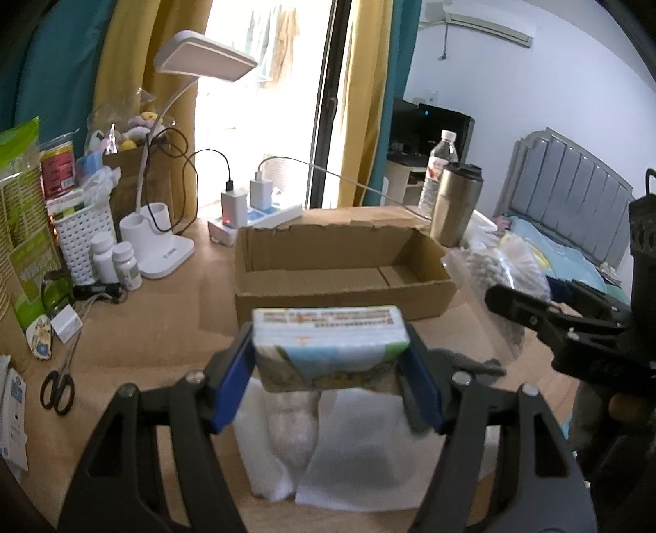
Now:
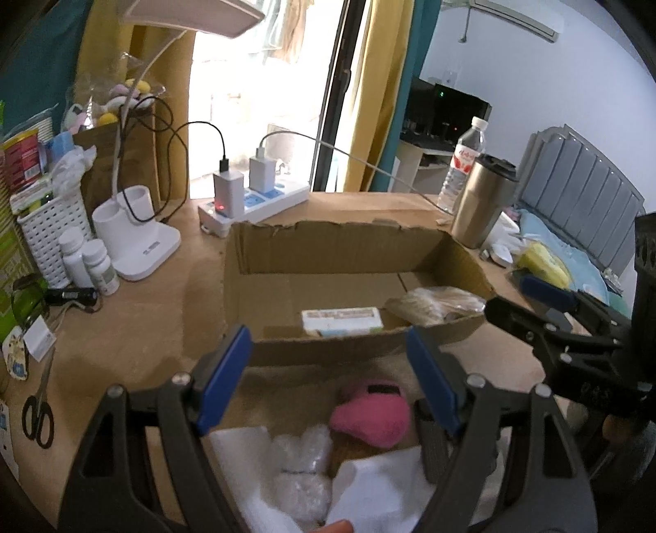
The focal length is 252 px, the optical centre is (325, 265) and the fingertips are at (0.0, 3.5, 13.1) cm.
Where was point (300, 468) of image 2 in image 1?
[291, 406]
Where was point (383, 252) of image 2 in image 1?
[363, 249]
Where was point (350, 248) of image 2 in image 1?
[334, 247]
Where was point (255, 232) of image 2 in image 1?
[257, 234]
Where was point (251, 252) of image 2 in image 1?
[254, 251]
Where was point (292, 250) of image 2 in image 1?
[287, 249]
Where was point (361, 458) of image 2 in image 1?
[345, 388]
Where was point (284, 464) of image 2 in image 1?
[276, 404]
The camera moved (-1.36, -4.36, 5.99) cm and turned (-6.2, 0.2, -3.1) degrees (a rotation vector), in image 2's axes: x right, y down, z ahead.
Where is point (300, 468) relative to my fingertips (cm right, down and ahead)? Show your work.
Same point in image 1: (291, 406)
Lens distortion: too large to triangulate
Estimated depth ≈ 11.3 cm
Right of the camera ≈ -1.5 cm
Down from the camera ≈ 12.1 cm
Offset = (right, down, depth) - fingertips = (-1.5, 12.1, 11.3) - (0.0, 3.5, 13.1) = (-1.5, 8.6, -1.8) cm
Would closing now pinch that exact spot? no
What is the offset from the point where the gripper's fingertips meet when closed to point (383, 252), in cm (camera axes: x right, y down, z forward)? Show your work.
Same point in image 1: (363, 249)
Lens distortion: small
With the camera's turn undone = (363, 249) rotated by (6.2, -0.2, 3.1) degrees = (364, 223)
Shift in y = 223 - 252 = -29 px
Pixels from centre = 223 - 265 = -42 px
Depth = (focal length · move down - pixels from centre · move ahead) / shift = (252 · (-4.36) - (-42) · 5.99) / (-29) = (-1098.72 - (-251.58)) / (-29) = -847.14 / (-29) = 29.2 cm
Right of the camera ≈ 6.9 cm
Down from the camera ≈ -1.4 cm
Offset = (right, down, depth) - fingertips = (6.9, -1.4, 29.2) - (0.0, 3.5, 13.1) = (6.9, -4.9, 16.1) cm
Would closing now pinch that exact spot? no
